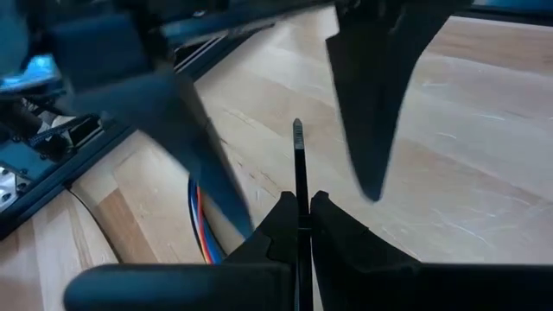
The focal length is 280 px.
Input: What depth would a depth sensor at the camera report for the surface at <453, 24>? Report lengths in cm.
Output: 24.0
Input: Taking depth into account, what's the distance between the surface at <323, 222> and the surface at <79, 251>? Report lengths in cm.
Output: 24.4
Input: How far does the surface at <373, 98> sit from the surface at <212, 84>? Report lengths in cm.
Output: 25.4
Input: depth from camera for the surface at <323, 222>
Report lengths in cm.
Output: 8.0
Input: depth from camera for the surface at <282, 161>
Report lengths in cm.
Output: 21.5
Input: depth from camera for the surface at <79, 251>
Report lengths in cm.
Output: 23.2
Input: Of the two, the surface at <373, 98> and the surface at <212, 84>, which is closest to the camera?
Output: surface at <373, 98>
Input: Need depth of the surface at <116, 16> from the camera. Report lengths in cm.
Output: 7.2
